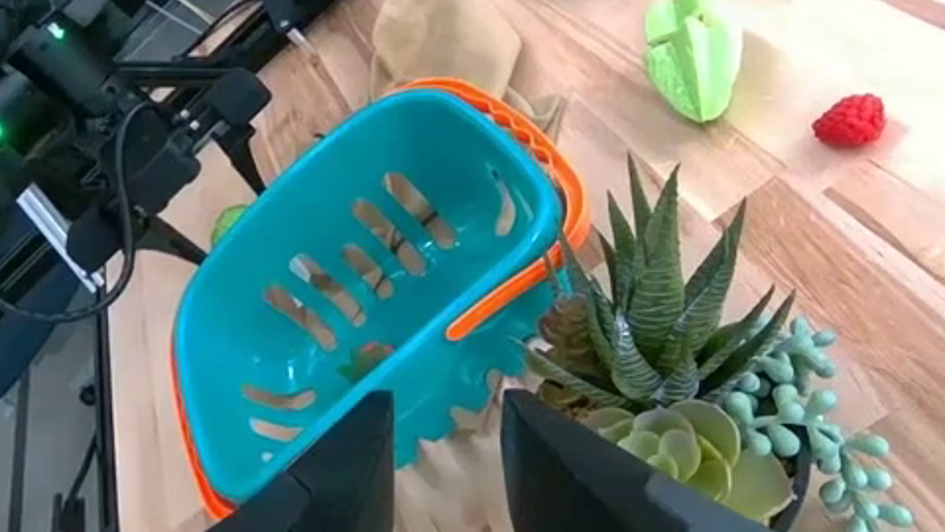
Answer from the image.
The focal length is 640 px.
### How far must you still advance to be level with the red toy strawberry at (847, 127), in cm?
Roughly 20.6 centimeters.

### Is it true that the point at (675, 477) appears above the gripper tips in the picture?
No.

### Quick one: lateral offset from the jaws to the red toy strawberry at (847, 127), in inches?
Right by 7.8 inches.

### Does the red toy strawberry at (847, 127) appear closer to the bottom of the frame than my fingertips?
No.

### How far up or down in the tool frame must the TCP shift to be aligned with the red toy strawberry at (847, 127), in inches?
Up by 1.2 inches.

